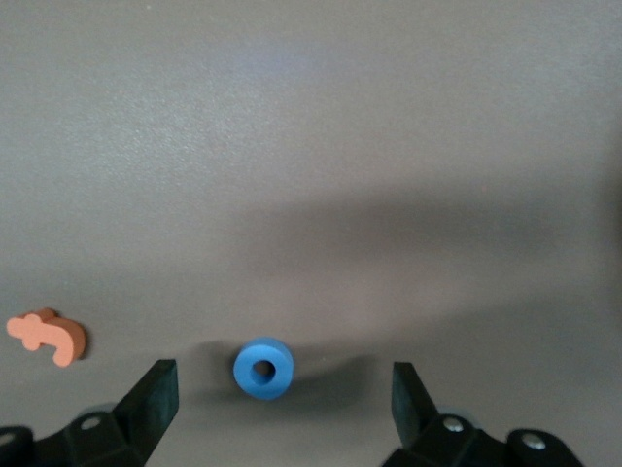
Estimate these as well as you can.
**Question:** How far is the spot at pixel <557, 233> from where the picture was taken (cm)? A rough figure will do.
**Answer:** 15 centimeters.

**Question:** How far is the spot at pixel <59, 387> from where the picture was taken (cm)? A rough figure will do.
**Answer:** 17 centimeters.

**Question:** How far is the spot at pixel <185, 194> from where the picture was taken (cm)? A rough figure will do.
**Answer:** 16 centimeters.

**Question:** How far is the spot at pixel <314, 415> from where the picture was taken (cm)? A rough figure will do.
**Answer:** 17 centimeters.

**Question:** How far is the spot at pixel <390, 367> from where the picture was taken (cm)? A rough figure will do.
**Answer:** 16 centimeters.

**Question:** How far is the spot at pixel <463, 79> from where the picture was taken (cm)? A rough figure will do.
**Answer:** 15 centimeters.

